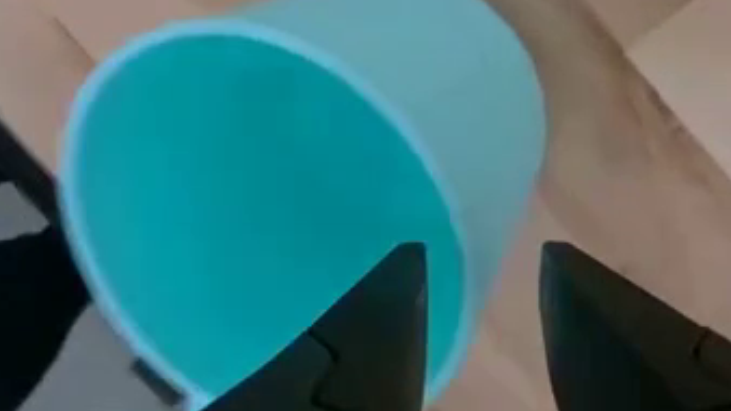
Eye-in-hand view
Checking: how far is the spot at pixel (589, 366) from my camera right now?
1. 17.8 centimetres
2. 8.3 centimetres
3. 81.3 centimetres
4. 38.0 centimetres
2. 8.3 centimetres

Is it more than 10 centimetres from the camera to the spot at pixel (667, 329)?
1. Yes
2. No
2. No

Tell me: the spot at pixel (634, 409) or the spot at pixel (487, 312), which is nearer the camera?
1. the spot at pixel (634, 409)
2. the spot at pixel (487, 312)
1. the spot at pixel (634, 409)

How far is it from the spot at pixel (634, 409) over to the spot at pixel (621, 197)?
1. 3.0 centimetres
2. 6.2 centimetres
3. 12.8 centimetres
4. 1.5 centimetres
3. 12.8 centimetres

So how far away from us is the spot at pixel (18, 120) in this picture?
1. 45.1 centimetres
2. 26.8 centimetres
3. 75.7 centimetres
2. 26.8 centimetres

